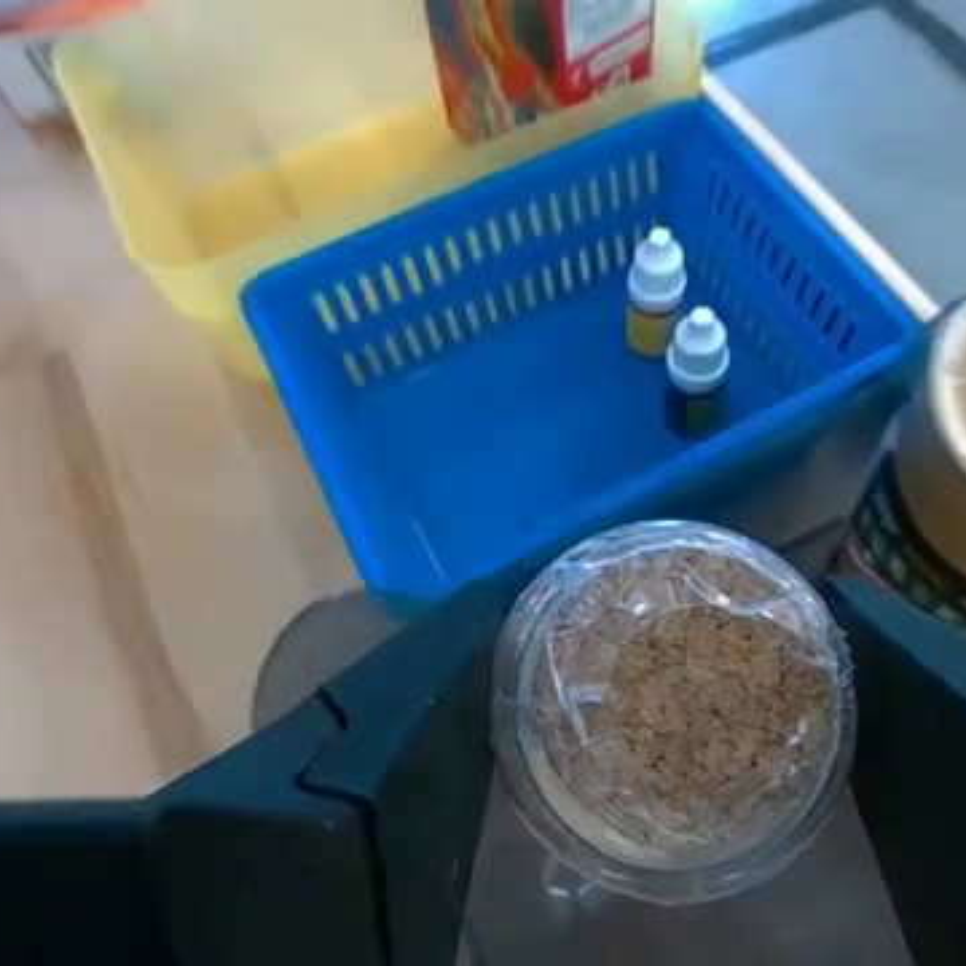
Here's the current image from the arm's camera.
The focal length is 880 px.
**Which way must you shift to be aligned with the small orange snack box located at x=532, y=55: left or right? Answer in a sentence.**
To grasp the small orange snack box located at x=532, y=55, the jaws have to slide left.

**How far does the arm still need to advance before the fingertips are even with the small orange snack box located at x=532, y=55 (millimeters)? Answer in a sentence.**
The gripper's remaining advance to be level with the small orange snack box located at x=532, y=55 is 209 mm.

